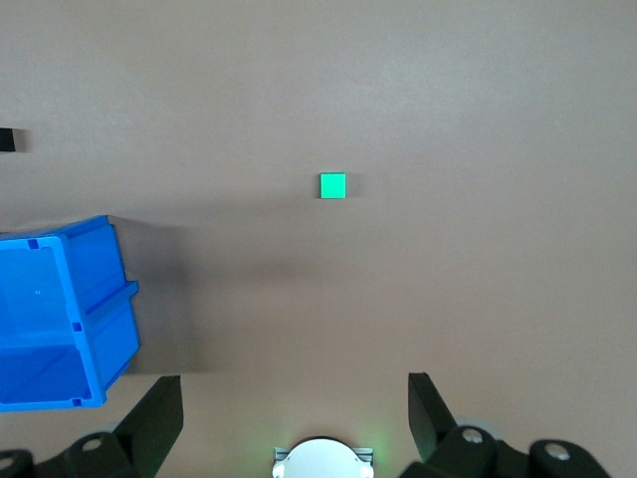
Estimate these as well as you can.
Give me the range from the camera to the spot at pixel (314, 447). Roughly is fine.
~69 cm
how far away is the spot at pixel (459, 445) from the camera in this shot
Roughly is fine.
~10 cm
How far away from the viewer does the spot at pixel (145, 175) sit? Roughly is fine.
~60 cm
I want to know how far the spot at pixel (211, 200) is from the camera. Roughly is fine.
~60 cm
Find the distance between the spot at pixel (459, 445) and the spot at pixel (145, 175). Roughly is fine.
~60 cm
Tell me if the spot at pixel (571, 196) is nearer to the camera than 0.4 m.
No
